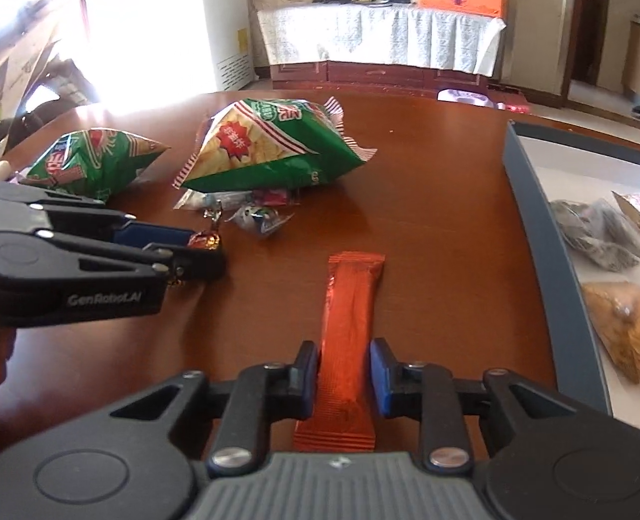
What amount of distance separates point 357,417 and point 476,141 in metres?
0.33

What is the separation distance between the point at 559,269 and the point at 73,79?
1.57 metres

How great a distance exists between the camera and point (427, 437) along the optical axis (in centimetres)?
6.4

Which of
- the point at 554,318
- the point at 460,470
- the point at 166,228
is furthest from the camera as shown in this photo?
the point at 166,228

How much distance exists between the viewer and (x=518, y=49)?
1.69m

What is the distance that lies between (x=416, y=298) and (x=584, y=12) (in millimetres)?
3736

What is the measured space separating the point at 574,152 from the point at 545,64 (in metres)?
2.06

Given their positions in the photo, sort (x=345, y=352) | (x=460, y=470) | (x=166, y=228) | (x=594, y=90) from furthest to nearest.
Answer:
1. (x=594, y=90)
2. (x=166, y=228)
3. (x=345, y=352)
4. (x=460, y=470)

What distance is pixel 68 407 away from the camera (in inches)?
6.23

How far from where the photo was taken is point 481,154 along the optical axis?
32.7cm

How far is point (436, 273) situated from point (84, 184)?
27.9cm

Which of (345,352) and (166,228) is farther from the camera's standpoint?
(166,228)

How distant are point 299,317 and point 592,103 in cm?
277.7

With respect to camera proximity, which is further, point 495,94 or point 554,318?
point 495,94

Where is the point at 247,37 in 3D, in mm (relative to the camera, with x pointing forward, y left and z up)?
(2009, 474, 1386)

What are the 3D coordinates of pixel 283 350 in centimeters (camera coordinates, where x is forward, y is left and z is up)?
(18.4, 1.9, -4.5)

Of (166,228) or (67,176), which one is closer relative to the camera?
(166,228)

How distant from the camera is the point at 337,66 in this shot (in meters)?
1.77

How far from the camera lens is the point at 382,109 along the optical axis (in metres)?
0.42

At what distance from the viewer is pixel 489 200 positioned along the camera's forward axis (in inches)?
10.57

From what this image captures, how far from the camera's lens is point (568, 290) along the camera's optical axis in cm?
15.0

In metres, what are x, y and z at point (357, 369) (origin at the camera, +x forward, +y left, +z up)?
(0.131, -0.014, -0.040)

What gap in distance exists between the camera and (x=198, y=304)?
0.691 ft
